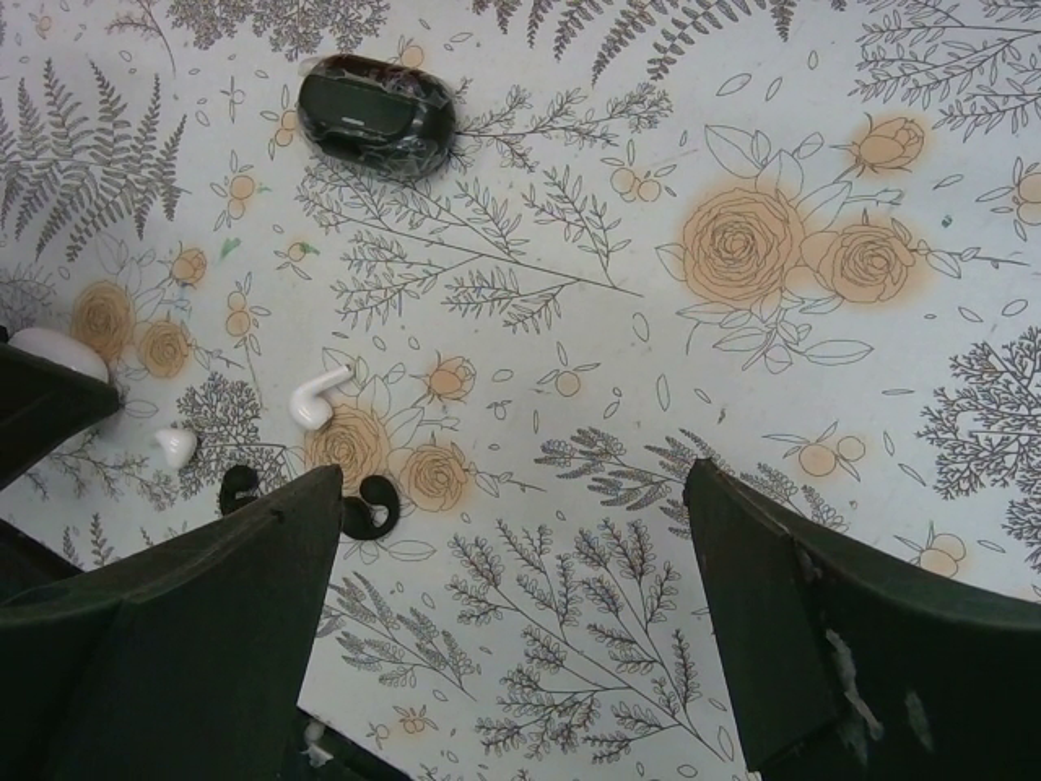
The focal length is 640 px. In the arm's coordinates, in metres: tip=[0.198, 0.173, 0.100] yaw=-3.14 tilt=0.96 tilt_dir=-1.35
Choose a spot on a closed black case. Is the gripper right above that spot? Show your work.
Closed black case: at (378, 114)
Spot straight below the gripper: (591, 463)
Error right in the picture ≈ -0.074 m
Error up in the picture ≈ 0.128 m
Picture right, in the arm's axes = (cos(yaw), sin(yaw)) = (cos(-3.14), sin(-3.14)) = (-1.000, -0.002)
Picture up, in the arm's axes = (-sin(yaw), cos(yaw)) = (0.002, -1.000)
Move = error right × picture right + error up × picture up = -0.074 × (-1.000, -0.002) + 0.128 × (0.002, -1.000) = (0.074, -0.128) m
Target = tip + move = (0.198, 0.173) + (0.074, -0.128) = (0.272, 0.045) m
Length of the move = √(0.074² + (-0.128)²) = 0.148 m
Lined up (within 0.02 m)? 0.148 ≥ 0.02, so no
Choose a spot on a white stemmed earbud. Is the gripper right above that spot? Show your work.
White stemmed earbud: at (317, 396)
Spot straight below the gripper: (591, 463)
Error right in the picture ≈ -0.110 m
Error up in the picture ≈ 0.025 m
Picture right, in the arm's axes = (cos(yaw), sin(yaw)) = (cos(-3.14), sin(-3.14)) = (-1.000, -0.002)
Picture up, in the arm's axes = (-sin(yaw), cos(yaw)) = (0.002, -1.000)
Move = error right × picture right + error up × picture up = -0.110 × (-1.000, -0.002) + 0.025 × (0.002, -1.000) = (0.110, -0.025) m
Target = tip + move = (0.198, 0.173) + (0.110, -0.025) = (0.308, 0.148) m
Length of the move = √(0.110² + (-0.025)²) = 0.113 m
Lined up (within 0.02 m)? 0.113 ≥ 0.02, so no
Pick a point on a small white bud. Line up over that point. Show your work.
Small white bud: at (173, 448)
Spot straight below the gripper: (591, 463)
Error right in the picture ≈ -0.180 m
Error up in the picture ≈ 0.003 m
Picture right, in the arm's axes = (cos(yaw), sin(yaw)) = (cos(-3.14), sin(-3.14)) = (-1.000, -0.002)
Picture up, in the arm's axes = (-sin(yaw), cos(yaw)) = (0.002, -1.000)
Move = error right × picture right + error up × picture up = -0.180 × (-1.000, -0.002) + 0.003 × (0.002, -1.000) = (0.180, -0.003) m
Target = tip + move = (0.198, 0.173) + (0.180, -0.003) = (0.378, 0.170) m
Length of the move = √(0.180² + (-0.003)²) = 0.180 m
Lined up to begin with (within 0.02 m)? 0.180 ≥ 0.02, so no
